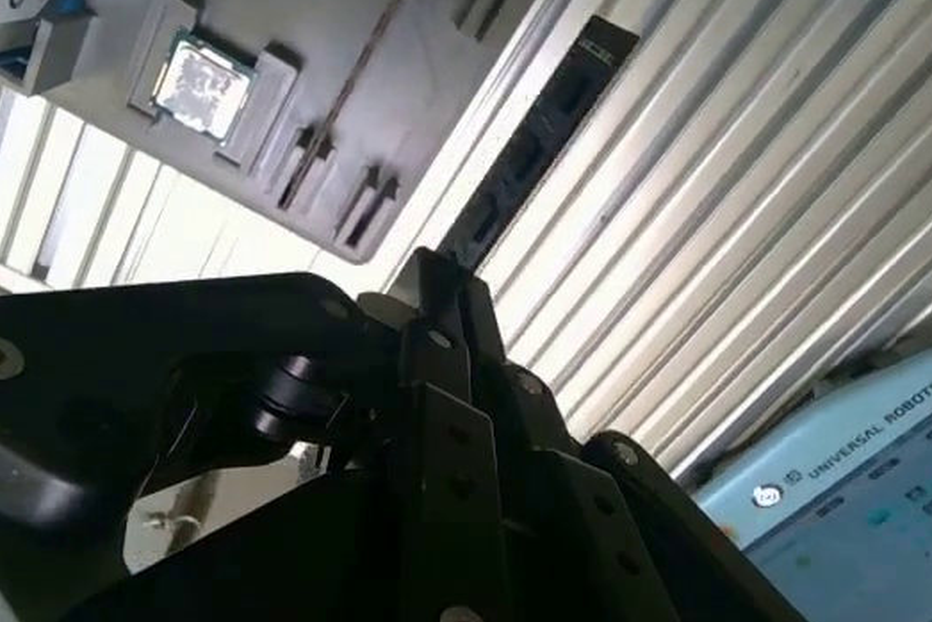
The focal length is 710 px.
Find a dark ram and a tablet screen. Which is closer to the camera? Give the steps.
Dark ram: pixel (528, 145), depth ≈ 14.8 cm
Tablet screen: pixel (875, 503), depth ≈ 36.8 cm
Comparison: 14.8 < 36.8
Closer to the camera: dark ram
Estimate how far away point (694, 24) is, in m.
0.285
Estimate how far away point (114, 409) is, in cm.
7.5
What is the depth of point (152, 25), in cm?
27.5
